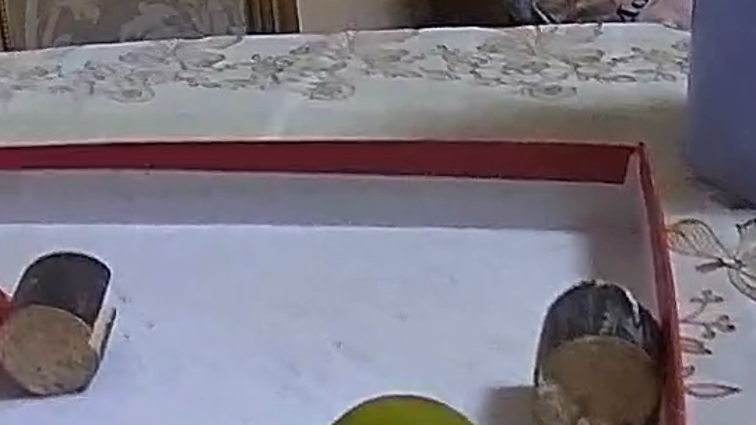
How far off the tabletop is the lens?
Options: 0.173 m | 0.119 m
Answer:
0.173 m
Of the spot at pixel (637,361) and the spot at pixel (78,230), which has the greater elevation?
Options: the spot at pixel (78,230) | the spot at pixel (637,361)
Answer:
the spot at pixel (637,361)
